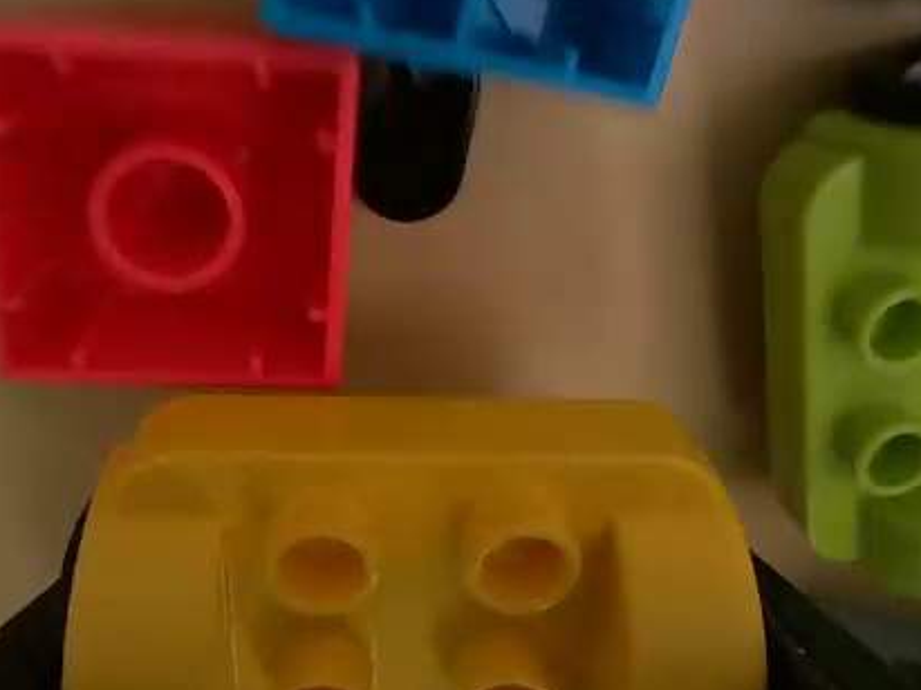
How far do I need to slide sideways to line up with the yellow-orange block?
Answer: 0.005 m to the left
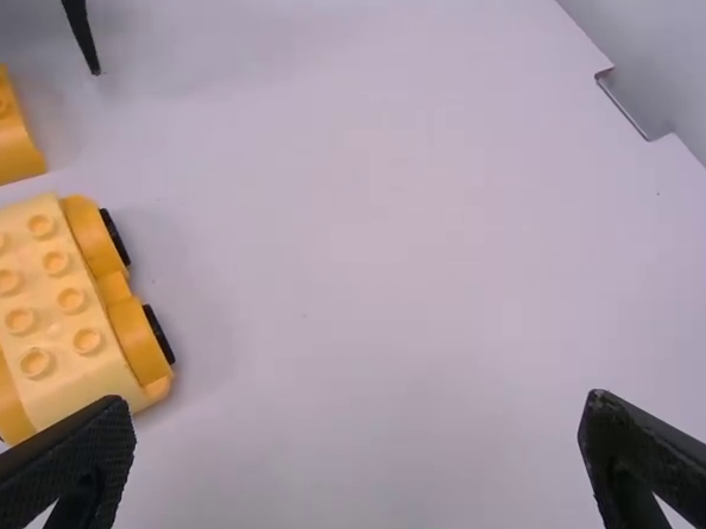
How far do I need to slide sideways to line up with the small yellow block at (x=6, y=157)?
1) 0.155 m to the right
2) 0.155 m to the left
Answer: 2) 0.155 m to the left
